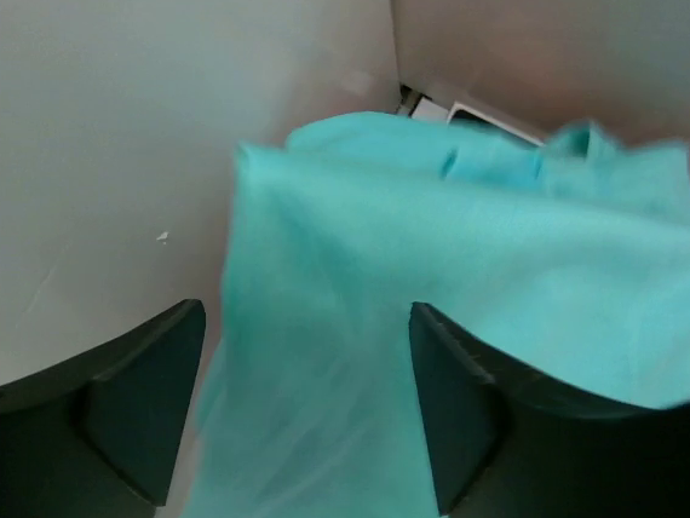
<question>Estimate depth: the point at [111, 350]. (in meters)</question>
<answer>Roughly 0.10 meters.</answer>
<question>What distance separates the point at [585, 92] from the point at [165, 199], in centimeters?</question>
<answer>It's about 28 centimeters.</answer>
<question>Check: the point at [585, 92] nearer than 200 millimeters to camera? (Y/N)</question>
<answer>N.</answer>
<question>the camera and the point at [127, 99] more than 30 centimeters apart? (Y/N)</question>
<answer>N.</answer>
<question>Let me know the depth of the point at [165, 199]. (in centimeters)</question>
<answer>The camera is 21 centimeters from the point at [165, 199].</answer>
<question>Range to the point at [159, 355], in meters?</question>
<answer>That's 0.11 meters.</answer>
